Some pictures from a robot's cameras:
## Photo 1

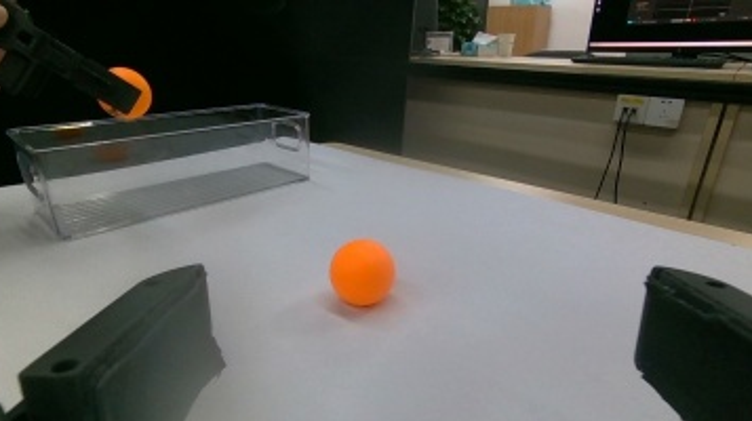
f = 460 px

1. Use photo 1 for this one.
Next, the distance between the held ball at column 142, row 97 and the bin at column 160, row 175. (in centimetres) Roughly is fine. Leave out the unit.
7
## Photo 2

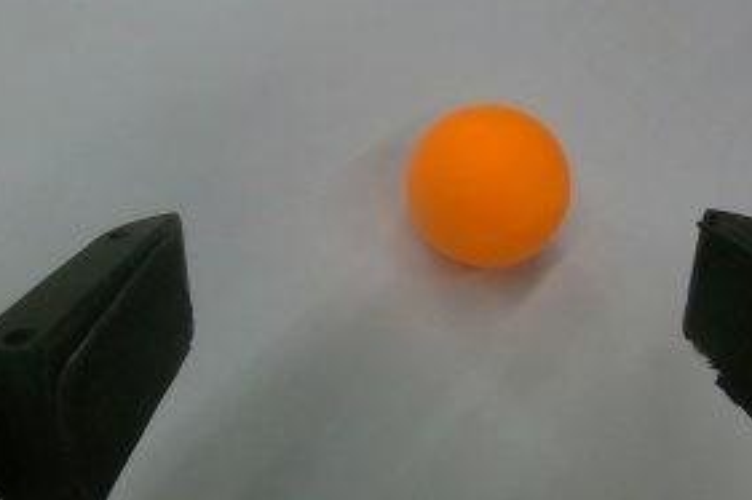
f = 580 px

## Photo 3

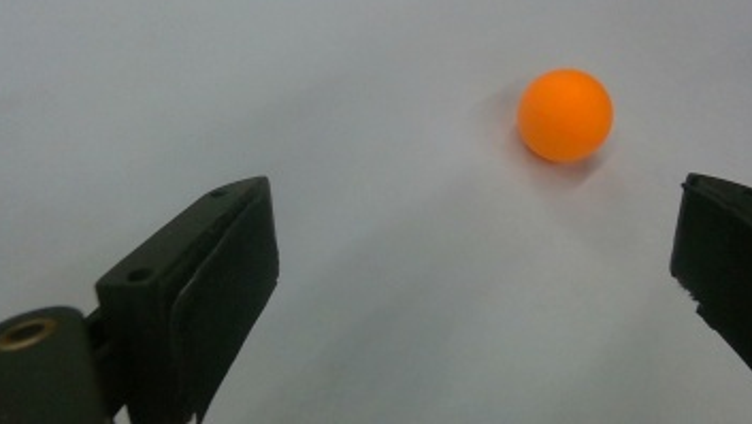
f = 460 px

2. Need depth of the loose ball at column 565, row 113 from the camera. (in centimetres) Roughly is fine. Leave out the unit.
18
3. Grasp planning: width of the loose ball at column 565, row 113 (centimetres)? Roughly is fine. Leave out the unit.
4
